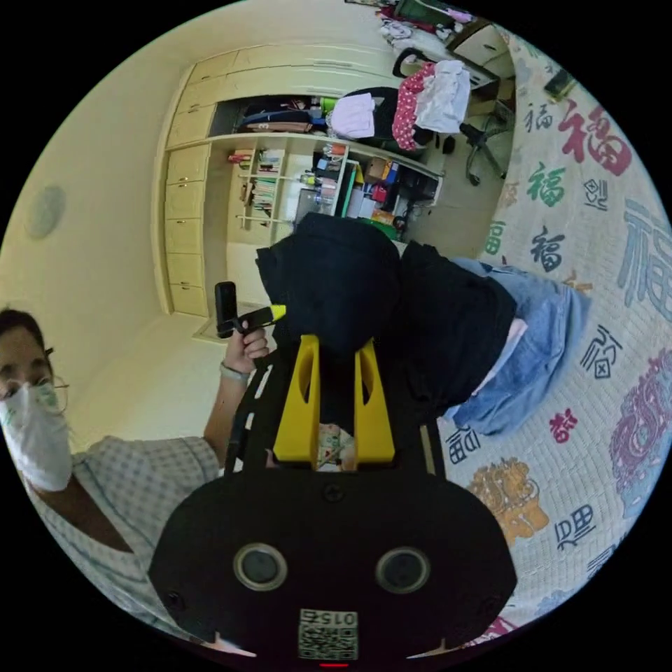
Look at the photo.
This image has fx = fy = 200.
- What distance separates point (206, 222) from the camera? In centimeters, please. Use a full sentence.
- Point (206, 222) appears at a camera distance of 145.3 cm.
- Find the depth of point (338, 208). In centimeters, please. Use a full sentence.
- The z-distance from the camera to point (338, 208) is 143.7 cm.
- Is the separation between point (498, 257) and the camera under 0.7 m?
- yes
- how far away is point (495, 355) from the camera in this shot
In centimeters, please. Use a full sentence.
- The camera is separated from point (495, 355) by 18.4 cm.
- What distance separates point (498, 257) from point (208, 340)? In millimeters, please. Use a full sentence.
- The estimated distance from point (208, 340) to point (498, 257) is 2137 mm.
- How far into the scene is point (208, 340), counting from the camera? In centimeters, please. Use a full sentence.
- Seen from the camera, point (208, 340) lies at a depth of 170.6 cm.
